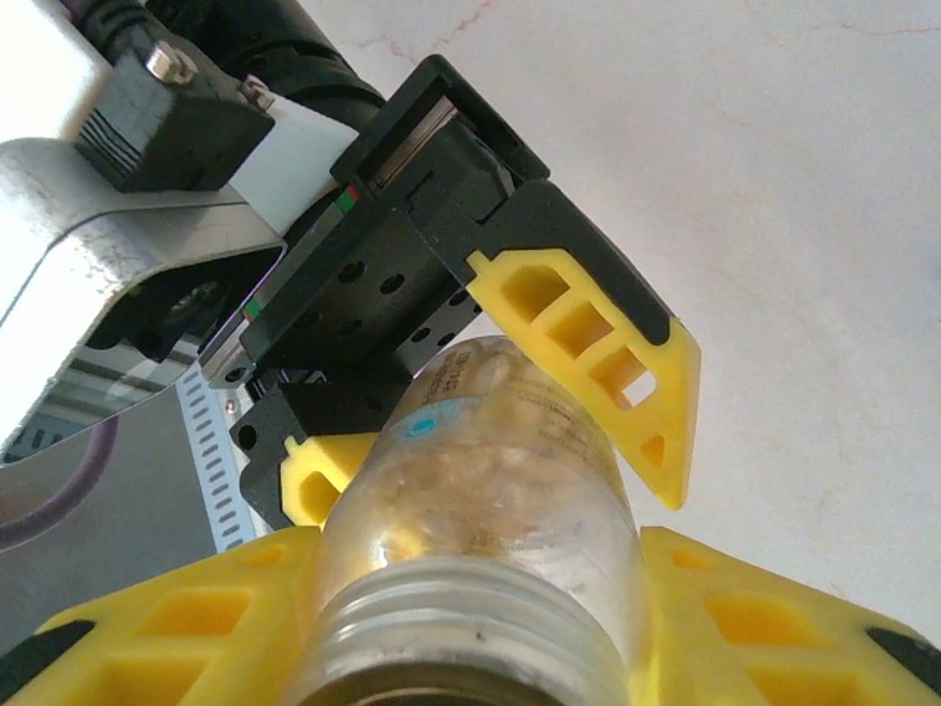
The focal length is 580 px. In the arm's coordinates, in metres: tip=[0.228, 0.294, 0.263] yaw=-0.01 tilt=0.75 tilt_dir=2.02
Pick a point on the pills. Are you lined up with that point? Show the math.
Pills: at (485, 471)
Spot straight below the gripper: (475, 559)
Offset right in the image ≈ 0.008 m
Offset up in the image ≈ 0.014 m
Image right, in the arm's axes = (cos(yaw), sin(yaw)) = (cos(-0.01), sin(-0.01)) = (1.000, -0.010)
Image up, in the arm's axes = (-sin(yaw), cos(yaw)) = (0.010, 1.000)
Move = offset right × image right + offset up × image up = 0.008 × (1.000, -0.010) + 0.014 × (0.010, 1.000) = (0.008, 0.014) m
Target = tip + move = (0.228, 0.294) + (0.008, 0.014) = (0.236, 0.308) m
Length of the move = √(0.008² + 0.014²) = 0.016 m
Lined up (within 0.02 m)? 0.016 < 0.02, so yes
